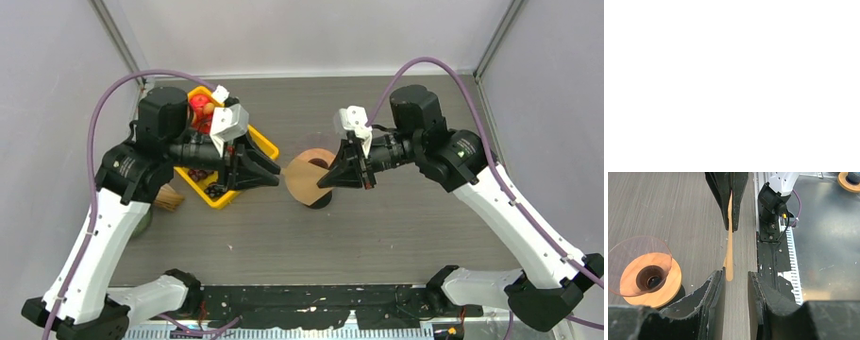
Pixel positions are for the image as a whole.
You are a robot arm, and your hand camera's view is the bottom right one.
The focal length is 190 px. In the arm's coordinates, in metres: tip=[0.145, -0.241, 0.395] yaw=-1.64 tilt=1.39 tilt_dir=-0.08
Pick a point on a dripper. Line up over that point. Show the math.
Dripper: at (641, 280)
Going straight down, the gripper lands at: (725, 331)
Gap right in the image: about -0.178 m
Gap up in the image: about 0.080 m
Image right, in the arm's axes = (cos(yaw), sin(yaw)) = (cos(-1.64), sin(-1.64)) = (-0.069, -0.998)
Image up, in the arm's axes = (-sin(yaw), cos(yaw)) = (0.998, -0.069)
Move = gap right * image right + gap up * image up = -0.178 * (-0.069, -0.998) + 0.080 * (0.998, -0.069) = (0.092, 0.172) m
New position = tip + move = (0.145, -0.241) + (0.092, 0.172) = (0.237, -0.069) m
Length of the move = sqrt(0.092^2 + 0.172^2) = 0.195 m
Lined up already (within 0.02 m)? 0.195 >= 0.02, so no
